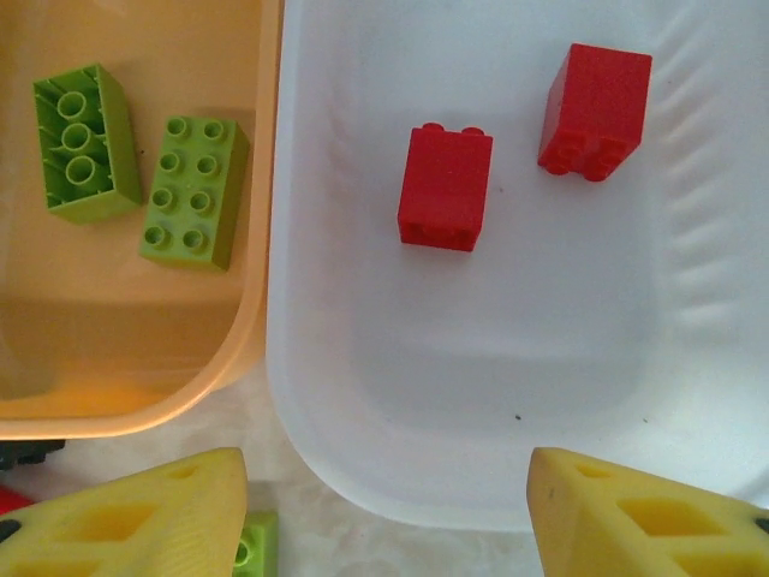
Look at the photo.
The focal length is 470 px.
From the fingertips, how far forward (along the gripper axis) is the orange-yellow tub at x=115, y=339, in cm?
Approx. 11.0 centimeters.

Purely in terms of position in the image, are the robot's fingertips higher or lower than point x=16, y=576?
Higher.

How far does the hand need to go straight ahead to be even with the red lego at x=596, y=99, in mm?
Approx. 127 millimeters.

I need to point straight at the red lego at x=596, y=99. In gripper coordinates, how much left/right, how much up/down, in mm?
Right 82 millimeters and up 61 millimeters.

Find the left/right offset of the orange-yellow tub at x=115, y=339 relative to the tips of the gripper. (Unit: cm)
Left 11.9 centimeters.

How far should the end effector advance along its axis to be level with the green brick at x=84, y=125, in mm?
Approx. 145 millimeters.

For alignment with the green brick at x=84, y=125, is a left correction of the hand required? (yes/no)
Yes.

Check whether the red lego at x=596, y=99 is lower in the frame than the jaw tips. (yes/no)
No.

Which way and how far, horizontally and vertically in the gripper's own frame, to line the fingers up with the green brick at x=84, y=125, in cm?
Left 12.9 centimeters and up 5.0 centimeters.

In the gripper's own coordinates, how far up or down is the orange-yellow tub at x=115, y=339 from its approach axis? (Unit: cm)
Down 3.6 centimeters.

